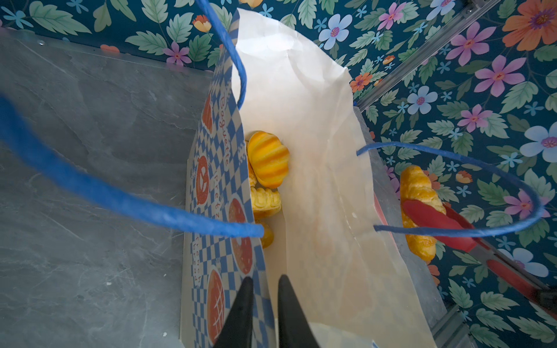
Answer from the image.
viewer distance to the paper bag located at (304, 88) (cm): 25.8
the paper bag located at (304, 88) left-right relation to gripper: right
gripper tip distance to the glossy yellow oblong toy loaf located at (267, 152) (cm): 22.8
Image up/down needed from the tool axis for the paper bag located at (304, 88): up
